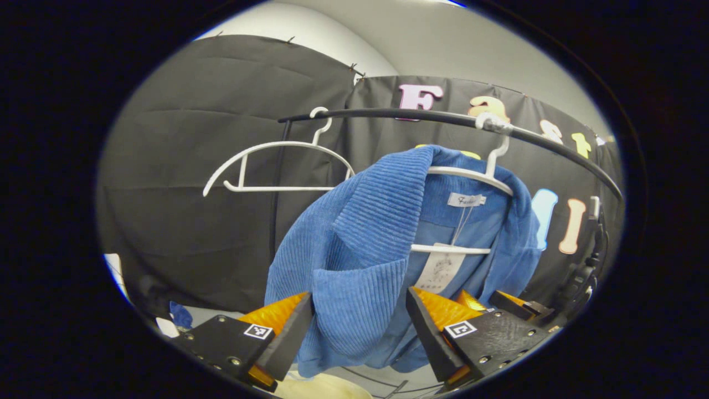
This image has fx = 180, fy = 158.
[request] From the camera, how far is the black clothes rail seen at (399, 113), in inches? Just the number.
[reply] 8.8
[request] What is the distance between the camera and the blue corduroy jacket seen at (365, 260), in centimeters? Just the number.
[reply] 12.4
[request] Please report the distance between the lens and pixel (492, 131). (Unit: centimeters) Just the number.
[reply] 15.4
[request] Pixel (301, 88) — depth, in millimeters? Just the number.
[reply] 782
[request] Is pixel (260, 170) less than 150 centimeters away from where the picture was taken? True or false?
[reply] true
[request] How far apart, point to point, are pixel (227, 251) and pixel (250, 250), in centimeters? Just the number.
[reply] 14.5
